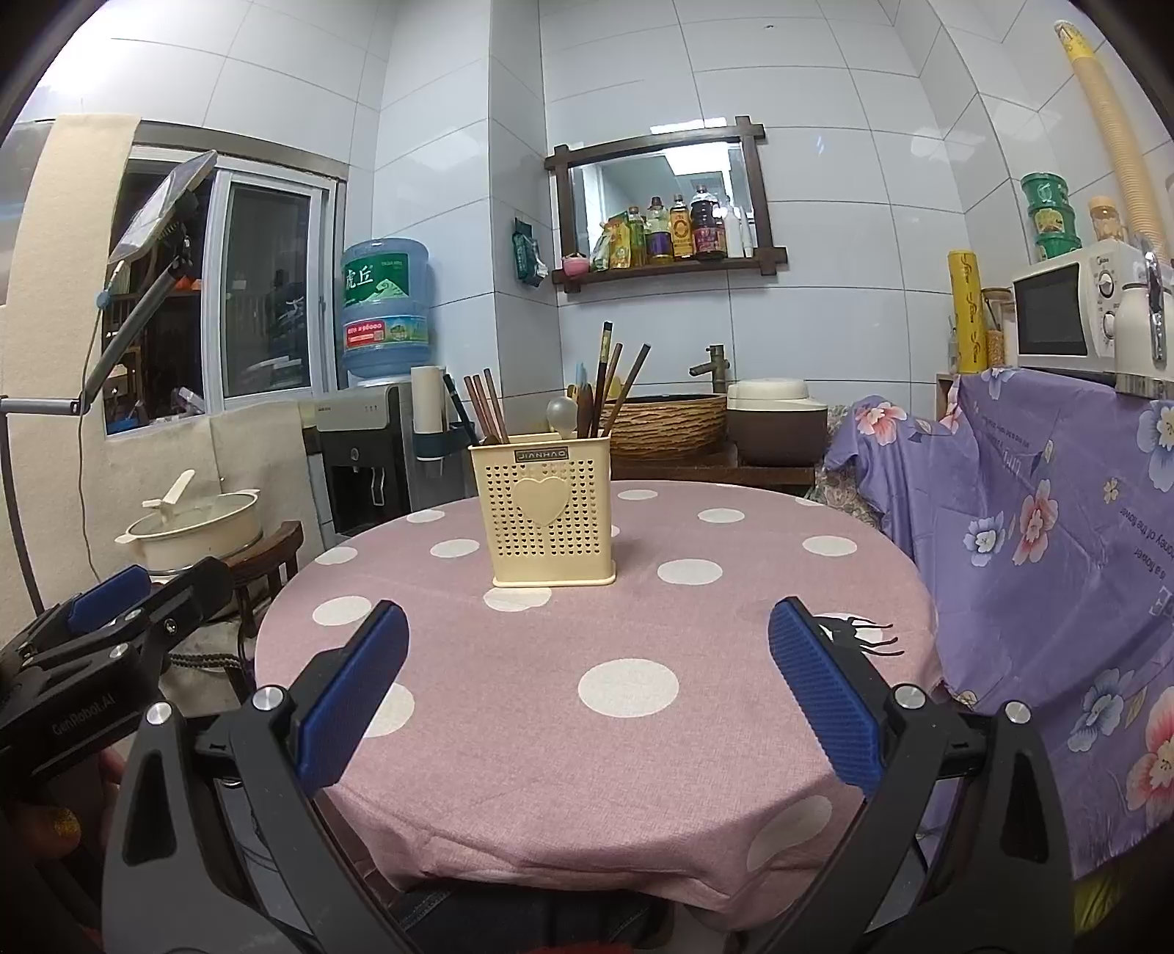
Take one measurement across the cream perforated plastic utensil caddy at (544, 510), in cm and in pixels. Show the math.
Real span ≈ 13.1 cm
Opposite edges: (482, 513), (609, 507)
Span in pixels = √((609 − 482)² + (513 − 507)²) = 127 px
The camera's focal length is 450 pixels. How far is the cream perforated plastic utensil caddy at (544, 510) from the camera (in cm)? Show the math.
Distance from the camera = focal length × real span / span in pixels = 450 × 13.1 / 127 = 46.4 cm
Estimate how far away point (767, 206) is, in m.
1.159
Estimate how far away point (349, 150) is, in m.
1.087
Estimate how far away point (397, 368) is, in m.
1.116
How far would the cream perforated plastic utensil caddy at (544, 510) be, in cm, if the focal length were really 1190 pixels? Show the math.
Distance from the camera = focal length × real span / span in pixels = 1190 × 13.1 / 127 = 122.7 cm
